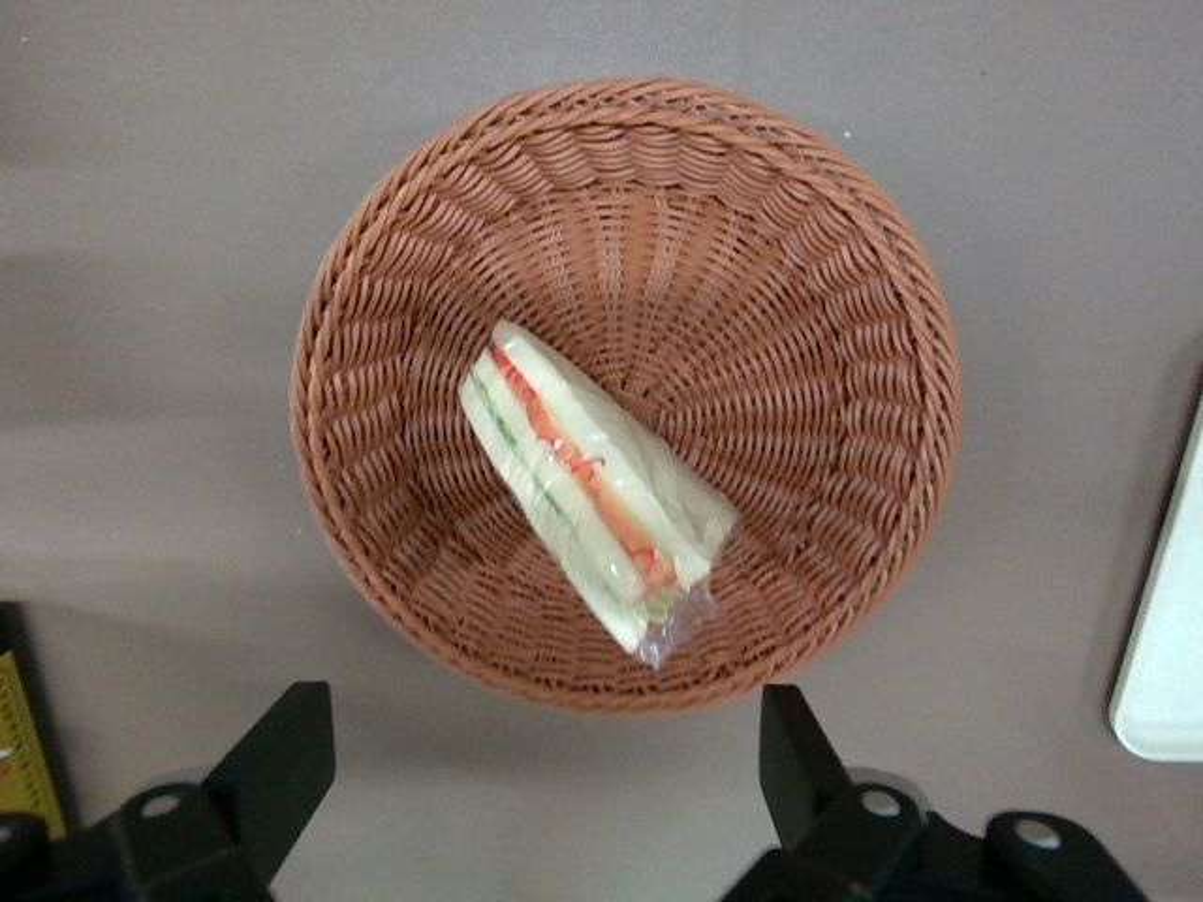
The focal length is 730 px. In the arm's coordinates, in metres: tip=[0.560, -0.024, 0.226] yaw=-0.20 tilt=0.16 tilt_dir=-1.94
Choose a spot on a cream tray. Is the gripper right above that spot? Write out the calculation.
Cream tray: pixel (1164, 656)
Going straight down, the gripper lands at: (582, 489)
Offset right in the image ≈ 0.328 m
Offset up in the image ≈ -0.142 m
Image right, in the arm's axes = (cos(yaw), sin(yaw)) = (cos(-0.20), sin(-0.20)) = (0.980, -0.199)
Image up, in the arm's axes = (-sin(yaw), cos(yaw)) = (0.199, 0.980)
Move = offset right * image right + offset up * image up = 0.328 * (0.980, -0.199) + (-0.142) * (0.199, 0.980) = (0.293, -0.204) m
New position = tip + move = (0.560, -0.024) + (0.293, -0.204) = (0.853, -0.228) m
Distance to move = sqrt(0.293^2 + (-0.204)^2) = 0.357 m
Lined up (within 0.02 m)? 0.357 >= 0.02, so no
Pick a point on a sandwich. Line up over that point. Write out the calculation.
Sandwich: pixel (591, 487)
Going straight down, the gripper lands at: (582, 489)
Offset right in the image ≈ 0.004 m
Offset up in the image ≈ 0.001 m
Image right, in the arm's axes = (cos(yaw), sin(yaw)) = (cos(-0.20), sin(-0.20)) = (0.980, -0.199)
Image up, in the arm's axes = (-sin(yaw), cos(yaw)) = (0.199, 0.980)
Move = offset right * image right + offset up * image up = 0.004 * (0.980, -0.199) + 0.001 * (0.199, 0.980) = (0.004, 0.000) m
New position = tip + move = (0.560, -0.024) + (0.004, 0.000) = (0.564, -0.024) m
Distance to move = sqrt(0.004^2 + 0.000^2) = 0.004 m
Lined up already (within 0.02 m)? 0.004 < 0.02, so yes
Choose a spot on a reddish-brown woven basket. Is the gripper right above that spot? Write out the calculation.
Reddish-brown woven basket: pixel (374, 282)
Going straight down, the gripper lands at: (582, 489)
Offset right in the image ≈ -0.091 m
Offset up in the image ≈ 0.075 m
Image right, in the arm's axes = (cos(yaw), sin(yaw)) = (cos(-0.20), sin(-0.20)) = (0.980, -0.199)
Image up, in the arm's axes = (-sin(yaw), cos(yaw)) = (0.199, 0.980)
Move = offset right * image right + offset up * image up = -0.091 * (0.980, -0.199) + 0.075 * (0.199, 0.980) = (-0.074, 0.092) m
New position = tip + move = (0.560, -0.024) + (-0.074, 0.092) = (0.486, 0.068) m
Distance to move = sqrt((-0.074)^2 + 0.092^2) = 0.118 m
Lined up (within 0.02 m)? 0.118 >= 0.02, so no
